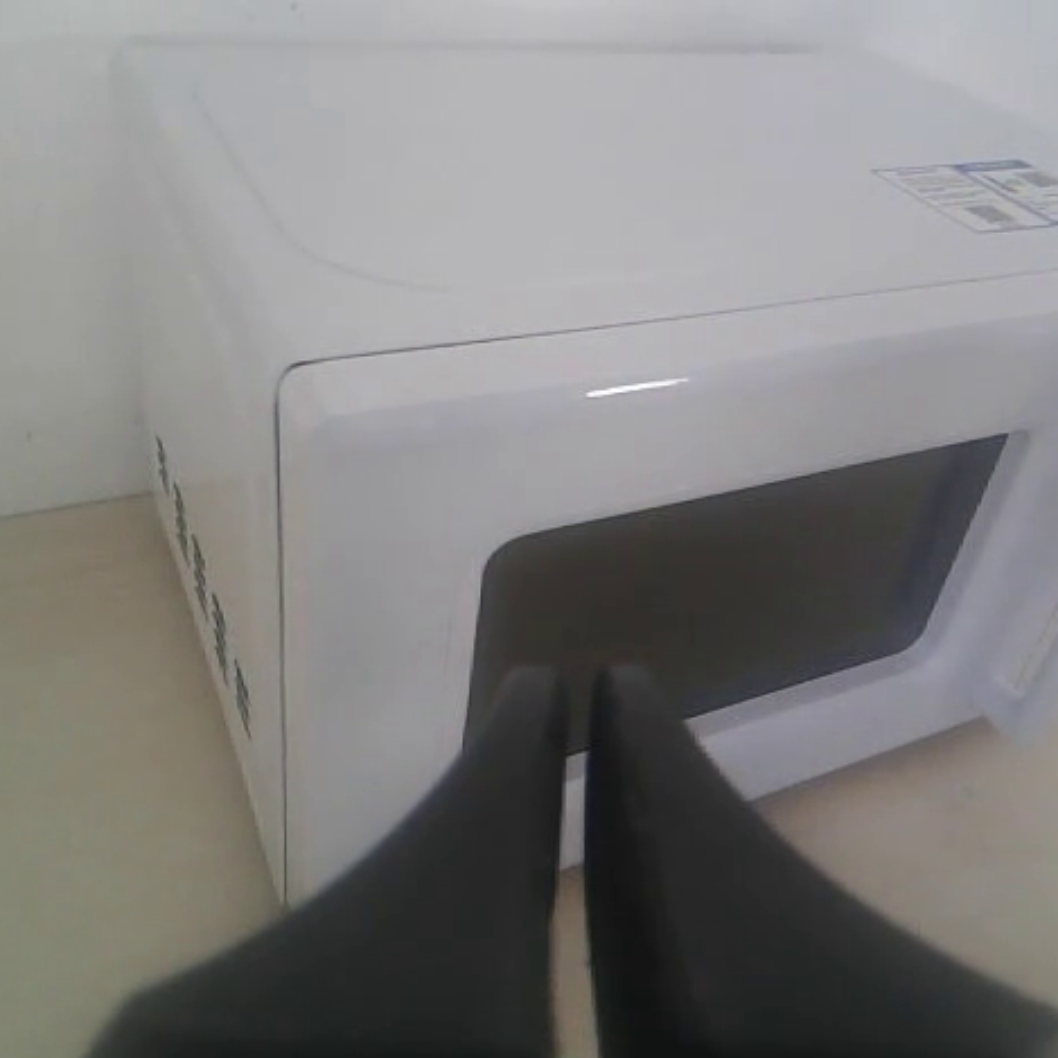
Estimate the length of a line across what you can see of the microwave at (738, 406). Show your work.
Actual span ≈ 35.6 cm
Opposite edges: (694, 53), (787, 785)
Apparent span = √((787 − 694)² + (785 − 53)²) = 738 px
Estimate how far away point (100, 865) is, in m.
0.434
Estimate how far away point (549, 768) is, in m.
0.093
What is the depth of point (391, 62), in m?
0.500
